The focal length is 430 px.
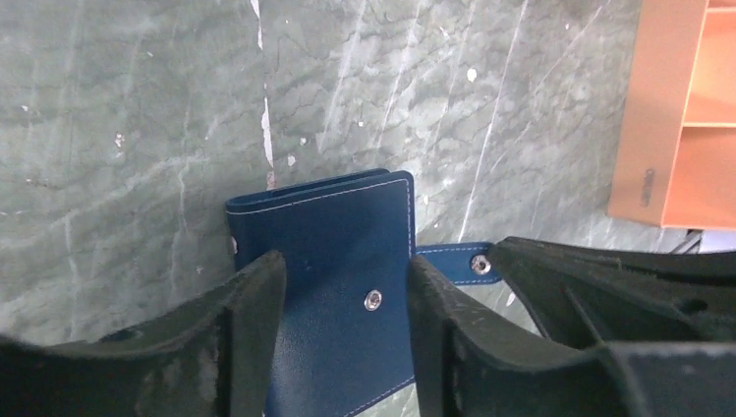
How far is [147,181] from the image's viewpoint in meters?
0.131

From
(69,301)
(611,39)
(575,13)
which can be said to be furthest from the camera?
(611,39)

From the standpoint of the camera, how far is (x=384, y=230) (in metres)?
0.172

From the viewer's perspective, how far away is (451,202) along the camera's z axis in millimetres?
231

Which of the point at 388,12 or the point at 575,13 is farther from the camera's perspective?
the point at 575,13

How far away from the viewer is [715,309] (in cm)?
13.6

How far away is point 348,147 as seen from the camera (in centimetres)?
17.9

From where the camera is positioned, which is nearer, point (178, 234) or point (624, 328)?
point (178, 234)

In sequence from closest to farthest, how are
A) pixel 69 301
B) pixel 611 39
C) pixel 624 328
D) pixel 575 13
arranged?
pixel 69 301, pixel 624 328, pixel 575 13, pixel 611 39

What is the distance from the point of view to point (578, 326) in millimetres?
178

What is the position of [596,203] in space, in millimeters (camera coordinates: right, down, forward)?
(191, -5, 355)

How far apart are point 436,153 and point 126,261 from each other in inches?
5.72

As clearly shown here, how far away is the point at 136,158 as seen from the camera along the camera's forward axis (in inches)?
5.03

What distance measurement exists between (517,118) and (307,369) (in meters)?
0.185

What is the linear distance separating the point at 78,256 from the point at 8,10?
66mm

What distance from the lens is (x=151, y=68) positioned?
125mm

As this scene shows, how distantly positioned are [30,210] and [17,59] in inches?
1.56

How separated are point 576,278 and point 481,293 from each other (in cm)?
10.4

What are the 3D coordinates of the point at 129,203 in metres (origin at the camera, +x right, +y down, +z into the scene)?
(-0.074, -0.002, 0.129)

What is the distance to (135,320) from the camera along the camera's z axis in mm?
138

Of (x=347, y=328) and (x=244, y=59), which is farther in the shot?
(x=347, y=328)

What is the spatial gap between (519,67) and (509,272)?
0.122 m

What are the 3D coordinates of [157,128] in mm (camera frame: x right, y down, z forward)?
(-65, -25, 130)
